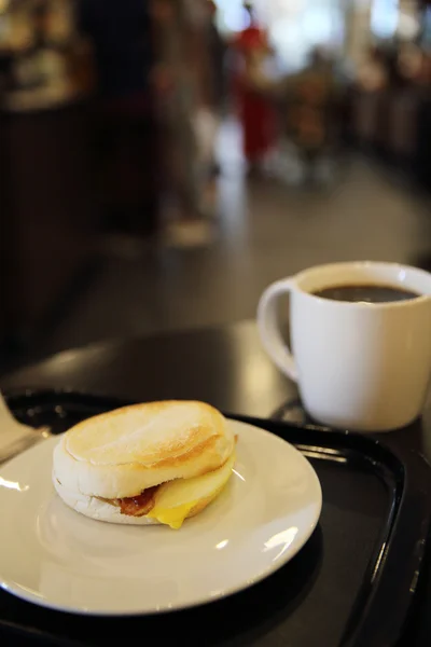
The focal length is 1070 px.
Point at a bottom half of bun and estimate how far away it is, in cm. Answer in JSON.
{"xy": [163, 504], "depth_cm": 55.8}
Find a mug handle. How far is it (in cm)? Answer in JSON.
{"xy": [274, 328], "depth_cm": 74.4}
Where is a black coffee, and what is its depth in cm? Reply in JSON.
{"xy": [366, 293], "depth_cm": 70.9}
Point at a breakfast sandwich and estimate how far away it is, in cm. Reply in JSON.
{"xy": [146, 464], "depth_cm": 55.4}
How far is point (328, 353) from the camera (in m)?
0.666
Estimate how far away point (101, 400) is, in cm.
71.6
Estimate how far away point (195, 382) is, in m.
0.770
